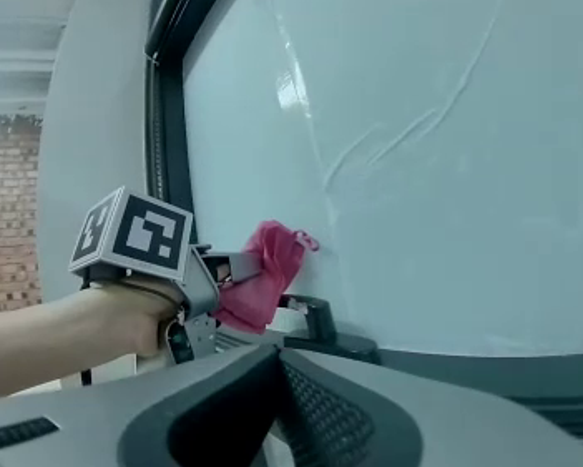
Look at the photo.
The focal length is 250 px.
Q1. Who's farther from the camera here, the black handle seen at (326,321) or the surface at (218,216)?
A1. The surface at (218,216).

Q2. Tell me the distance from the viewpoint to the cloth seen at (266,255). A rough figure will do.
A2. 30 cm.

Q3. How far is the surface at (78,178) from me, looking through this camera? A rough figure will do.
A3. 48 cm.

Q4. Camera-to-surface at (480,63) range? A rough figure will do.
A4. 15 cm.

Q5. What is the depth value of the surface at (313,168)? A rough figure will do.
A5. 30 cm.

